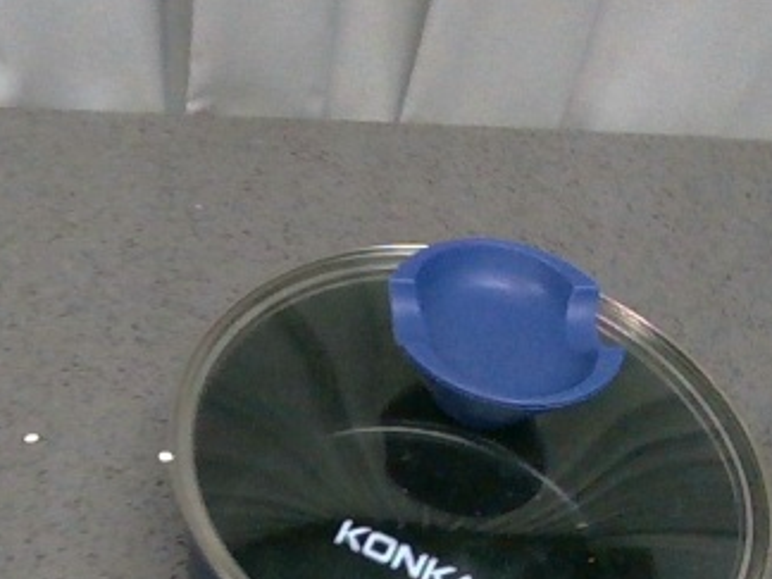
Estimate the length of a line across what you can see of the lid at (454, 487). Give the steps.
Actual size ≈ 16.4 cm
Opposite edges: (176, 416), (762, 566)
Size in pixels = √((762 - 176)² + (566 - 416)²) = 605 px
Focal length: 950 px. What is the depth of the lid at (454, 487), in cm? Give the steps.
Distance from the camera = focal length × actual size / size in pixels = 950 × 16.4 / 605 = 25.8 cm
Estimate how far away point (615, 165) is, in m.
0.55
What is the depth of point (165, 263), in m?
0.45
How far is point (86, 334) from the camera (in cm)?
41.3
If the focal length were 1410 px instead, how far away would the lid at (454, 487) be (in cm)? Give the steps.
Distance from the camera = focal length × actual size / size in pixels = 1410 × 16.4 / 605 = 38.2 cm
